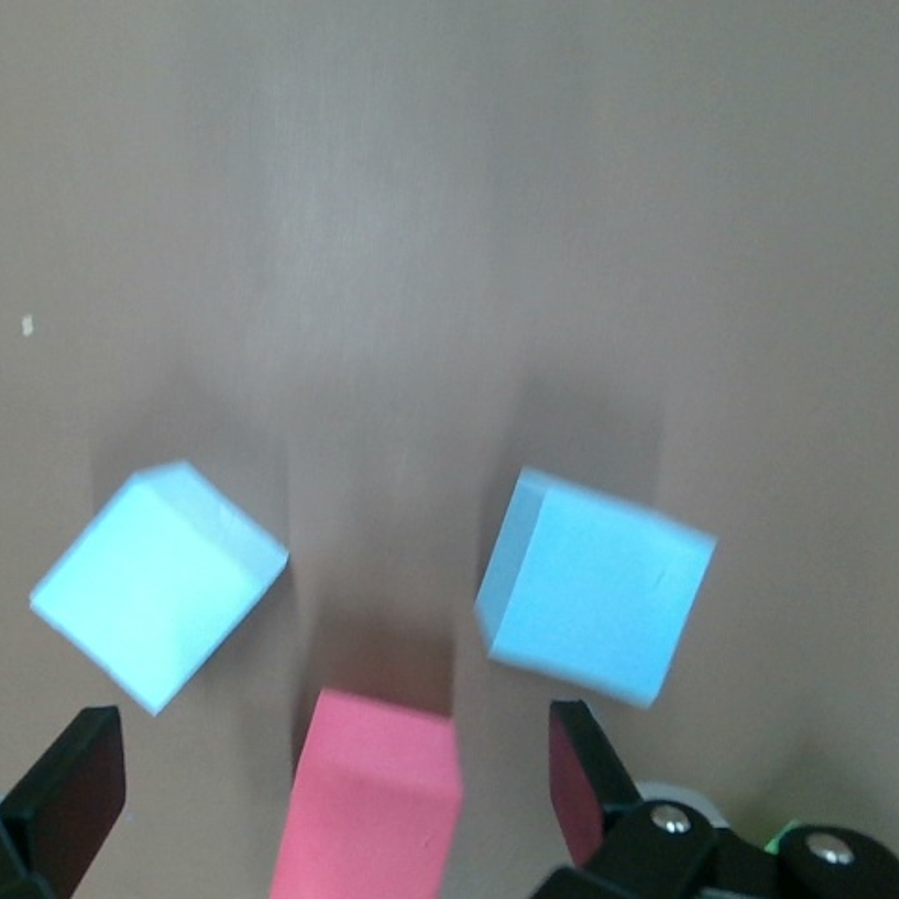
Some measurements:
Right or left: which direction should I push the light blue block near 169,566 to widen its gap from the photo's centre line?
Left
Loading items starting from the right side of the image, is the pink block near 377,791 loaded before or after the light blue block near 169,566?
Before
